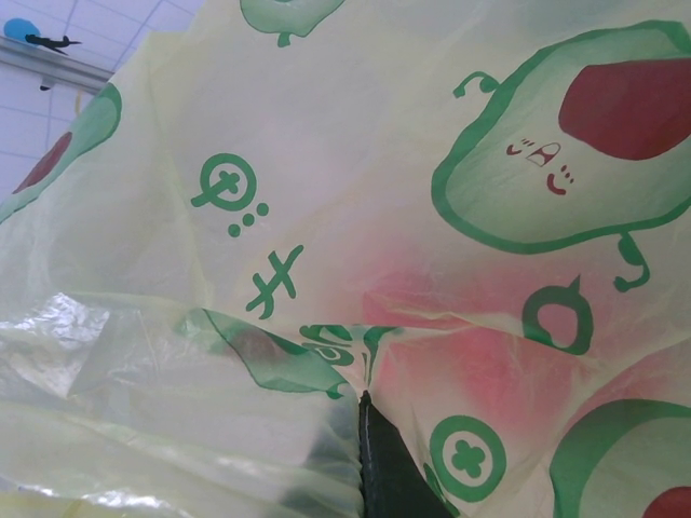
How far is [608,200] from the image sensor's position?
15.4cm

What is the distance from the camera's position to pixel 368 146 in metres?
0.180

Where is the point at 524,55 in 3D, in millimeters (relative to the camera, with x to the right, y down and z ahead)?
(73, -85, 174)

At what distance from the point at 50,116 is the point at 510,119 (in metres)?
0.771

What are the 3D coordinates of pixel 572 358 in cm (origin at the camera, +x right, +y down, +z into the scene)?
(8.0, 3.5, 15.0)

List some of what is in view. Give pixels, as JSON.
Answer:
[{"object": "bag", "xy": [324, 162]}]

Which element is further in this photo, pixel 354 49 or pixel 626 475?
pixel 354 49

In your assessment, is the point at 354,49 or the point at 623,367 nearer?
the point at 623,367

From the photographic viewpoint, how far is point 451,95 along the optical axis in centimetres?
18.1

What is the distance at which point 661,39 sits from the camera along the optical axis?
0.156 m

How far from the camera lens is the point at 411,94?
0.600 ft

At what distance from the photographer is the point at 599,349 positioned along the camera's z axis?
0.149 meters

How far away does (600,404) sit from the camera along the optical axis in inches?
5.71

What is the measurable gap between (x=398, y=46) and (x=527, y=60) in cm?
5.5

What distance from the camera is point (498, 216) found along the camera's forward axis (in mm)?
164

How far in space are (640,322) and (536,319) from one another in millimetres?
35

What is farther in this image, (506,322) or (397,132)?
(397,132)

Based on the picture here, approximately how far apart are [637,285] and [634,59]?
0.278ft
